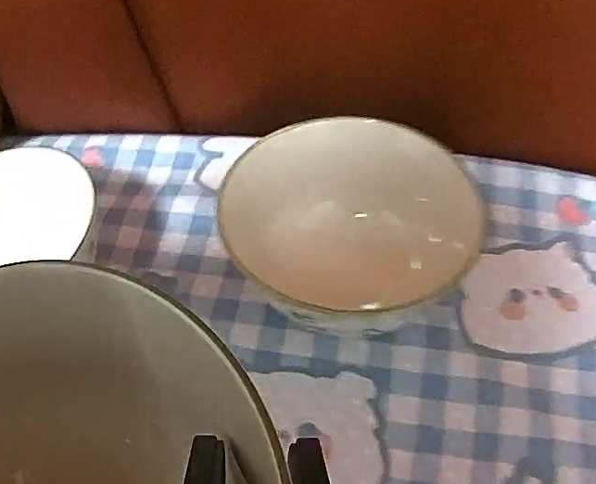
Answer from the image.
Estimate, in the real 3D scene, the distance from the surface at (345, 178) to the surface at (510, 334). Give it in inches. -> 5 inches
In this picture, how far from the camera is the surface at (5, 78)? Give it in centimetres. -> 36 centimetres
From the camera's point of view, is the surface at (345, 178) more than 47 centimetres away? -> No
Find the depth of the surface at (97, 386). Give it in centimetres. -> 13 centimetres
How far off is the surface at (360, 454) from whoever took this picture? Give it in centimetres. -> 26 centimetres
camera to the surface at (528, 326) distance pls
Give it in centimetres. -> 30 centimetres
